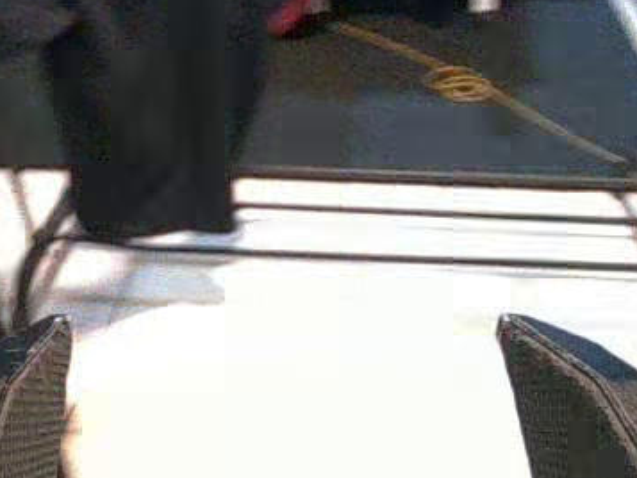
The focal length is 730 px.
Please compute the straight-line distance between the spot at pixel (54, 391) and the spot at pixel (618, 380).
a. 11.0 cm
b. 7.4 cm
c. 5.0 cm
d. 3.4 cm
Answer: b.
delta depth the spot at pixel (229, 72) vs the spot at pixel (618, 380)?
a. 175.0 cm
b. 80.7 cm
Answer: b.
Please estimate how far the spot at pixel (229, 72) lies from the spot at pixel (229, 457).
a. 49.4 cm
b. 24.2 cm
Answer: a.
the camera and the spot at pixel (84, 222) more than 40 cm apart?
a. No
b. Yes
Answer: b.
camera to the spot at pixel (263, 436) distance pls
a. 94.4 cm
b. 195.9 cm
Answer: a.
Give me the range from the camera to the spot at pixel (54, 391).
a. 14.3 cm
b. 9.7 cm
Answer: b.
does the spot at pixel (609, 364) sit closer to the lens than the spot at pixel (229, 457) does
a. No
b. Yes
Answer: b.
